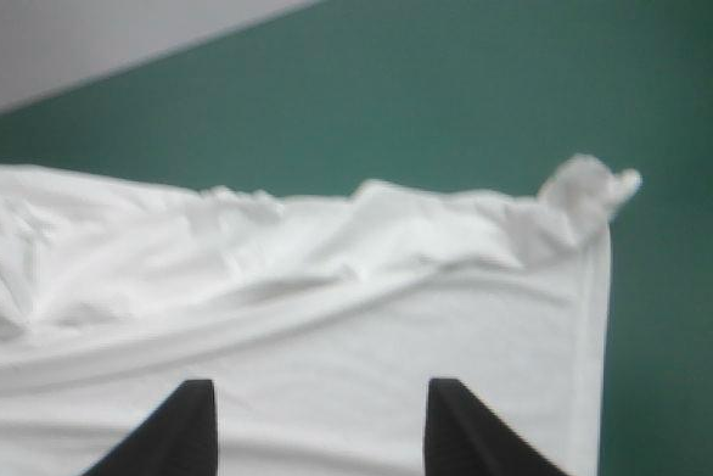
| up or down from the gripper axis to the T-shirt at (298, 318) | Down |
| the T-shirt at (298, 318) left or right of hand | Left |
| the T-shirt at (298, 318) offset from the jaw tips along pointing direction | 0.32 metres |
